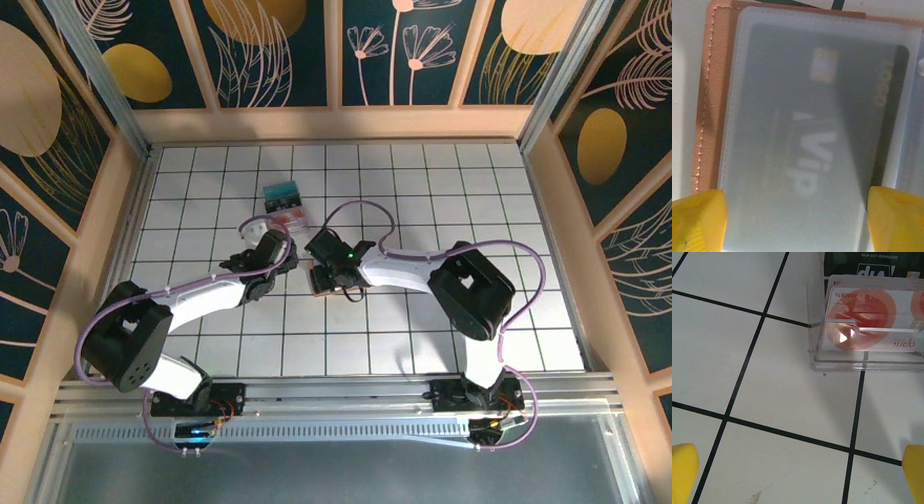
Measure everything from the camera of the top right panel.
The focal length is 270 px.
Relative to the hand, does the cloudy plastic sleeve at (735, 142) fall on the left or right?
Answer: left
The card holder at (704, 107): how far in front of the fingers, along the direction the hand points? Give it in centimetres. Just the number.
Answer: 2.8
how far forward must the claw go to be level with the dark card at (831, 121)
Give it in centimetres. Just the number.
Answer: 1.5
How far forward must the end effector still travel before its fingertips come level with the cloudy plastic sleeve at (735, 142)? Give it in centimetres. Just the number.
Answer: 1.8
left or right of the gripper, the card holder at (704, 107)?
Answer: left
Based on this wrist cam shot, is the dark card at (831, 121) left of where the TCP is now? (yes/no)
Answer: no
